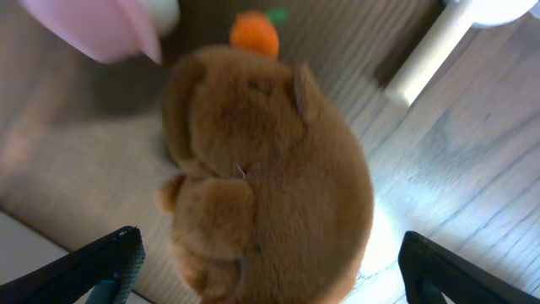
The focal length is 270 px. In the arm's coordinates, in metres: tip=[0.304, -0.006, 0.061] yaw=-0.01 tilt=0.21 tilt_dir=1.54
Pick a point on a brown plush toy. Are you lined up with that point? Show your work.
Brown plush toy: at (268, 199)
Where the gripper would land: (267, 251)
Offset right in the image ~ 0.000 m
Offset up in the image ~ 0.020 m
Image right, in the arm's axes = (cos(yaw), sin(yaw)) = (cos(-0.01), sin(-0.01)) = (1.000, -0.010)
Image up, in the arm's axes = (-sin(yaw), cos(yaw)) = (0.010, 1.000)
Move = offset right * image right + offset up * image up = 0.000 * (1.000, -0.010) + 0.020 * (0.010, 1.000) = (0.000, 0.020) m
Target = tip + move = (0.304, -0.006) + (0.000, 0.020) = (0.304, 0.014) m
Length of the move = sqrt(0.000**2 + 0.020**2) = 0.02000 m
Lined up (within 0.02 m)? 0.02000 >= 0.02, so no
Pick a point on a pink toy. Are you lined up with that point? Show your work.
Pink toy: at (113, 29)
Where the gripper would land: (267, 251)
Offset right in the image ~ -0.061 m
Offset up in the image ~ 0.077 m
Image right, in the arm's axes = (cos(yaw), sin(yaw)) = (cos(-0.01), sin(-0.01)) = (1.000, -0.010)
Image up, in the arm's axes = (-sin(yaw), cos(yaw)) = (0.010, 1.000)
Move = offset right * image right + offset up * image up = -0.061 * (1.000, -0.010) + 0.077 * (0.010, 1.000) = (-0.060, 0.078) m
Target = tip + move = (0.304, -0.006) + (-0.060, 0.078) = (0.244, 0.072) m
Length of the move = sqrt((-0.060)**2 + 0.078**2) = 0.098 m
Lined up (within 0.02 m)? 0.098 >= 0.02, so no
